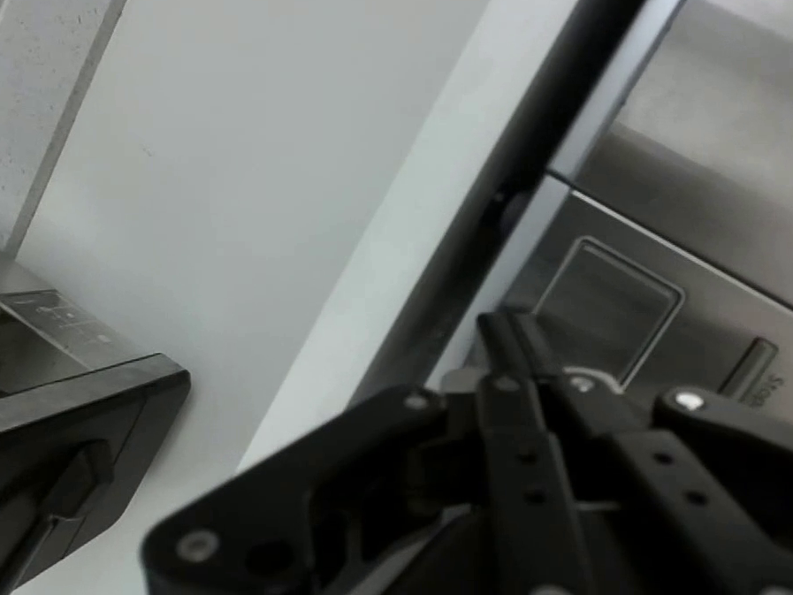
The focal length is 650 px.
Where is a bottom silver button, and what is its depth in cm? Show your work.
Location: (605, 307)
Endpoints: (552, 281), (652, 345)
Size in the image = √((652 − 552)² + (345 − 281)²) = 119 px
Actual size ≈ 3.1 cm
Depth = focal length × actual size ÷ size in the image = 650 × 3.1 ÷ 119 = 16.9 cm
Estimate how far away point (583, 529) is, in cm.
8.9
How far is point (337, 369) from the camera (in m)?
0.18
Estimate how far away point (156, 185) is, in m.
0.59
